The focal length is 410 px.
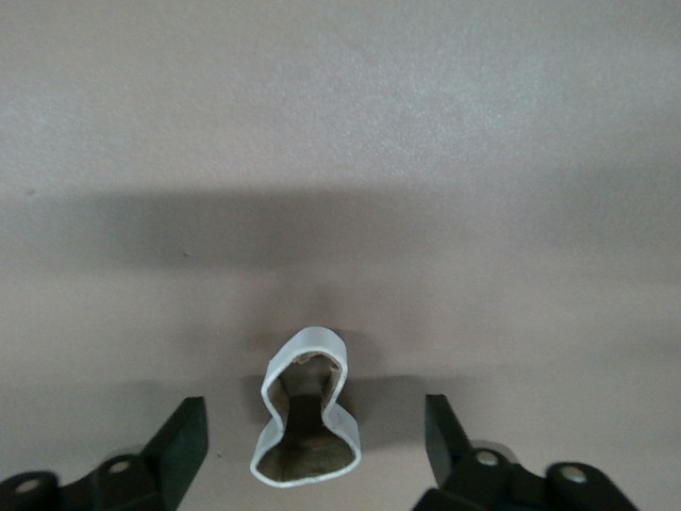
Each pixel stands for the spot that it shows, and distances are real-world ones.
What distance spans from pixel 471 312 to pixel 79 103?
159 mm

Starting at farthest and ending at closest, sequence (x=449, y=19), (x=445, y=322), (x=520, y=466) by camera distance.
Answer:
1. (x=445, y=322)
2. (x=449, y=19)
3. (x=520, y=466)

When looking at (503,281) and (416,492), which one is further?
(416,492)

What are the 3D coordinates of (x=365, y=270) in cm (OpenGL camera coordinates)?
(0.8, -0.5, -15.4)

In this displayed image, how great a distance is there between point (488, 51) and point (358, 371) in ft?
0.408

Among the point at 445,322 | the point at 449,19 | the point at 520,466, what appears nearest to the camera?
the point at 520,466

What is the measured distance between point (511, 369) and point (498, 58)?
11.6 cm

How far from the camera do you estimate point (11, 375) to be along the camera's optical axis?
161 millimetres

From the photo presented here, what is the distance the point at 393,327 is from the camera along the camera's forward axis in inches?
6.24

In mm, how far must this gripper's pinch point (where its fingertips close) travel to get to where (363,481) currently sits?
42

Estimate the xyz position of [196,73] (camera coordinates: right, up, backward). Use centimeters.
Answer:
(-5.0, 6.2, -13.8)

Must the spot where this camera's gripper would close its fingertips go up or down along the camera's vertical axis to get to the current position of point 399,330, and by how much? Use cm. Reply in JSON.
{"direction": "up", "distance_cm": 3.1}

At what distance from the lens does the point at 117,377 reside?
0.162m

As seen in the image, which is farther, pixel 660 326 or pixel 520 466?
pixel 660 326

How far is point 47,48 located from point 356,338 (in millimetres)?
146

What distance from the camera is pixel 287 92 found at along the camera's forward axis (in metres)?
0.140

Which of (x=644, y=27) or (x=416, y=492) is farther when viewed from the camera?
(x=416, y=492)

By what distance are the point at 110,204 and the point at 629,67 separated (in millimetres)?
187

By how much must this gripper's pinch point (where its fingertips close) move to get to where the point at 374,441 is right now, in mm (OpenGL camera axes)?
(24, -16, -6)

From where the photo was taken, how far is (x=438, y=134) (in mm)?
143

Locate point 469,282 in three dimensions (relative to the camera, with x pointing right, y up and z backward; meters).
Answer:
(0.048, -0.010, -0.155)

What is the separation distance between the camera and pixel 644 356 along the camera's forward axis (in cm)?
16.2

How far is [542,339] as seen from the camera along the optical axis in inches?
6.30

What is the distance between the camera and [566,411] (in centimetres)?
16.7

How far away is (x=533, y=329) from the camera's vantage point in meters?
0.159

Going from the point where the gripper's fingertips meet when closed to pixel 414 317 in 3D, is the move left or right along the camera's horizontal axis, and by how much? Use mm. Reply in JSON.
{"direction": "right", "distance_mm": 38}

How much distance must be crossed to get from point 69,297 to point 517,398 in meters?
0.179
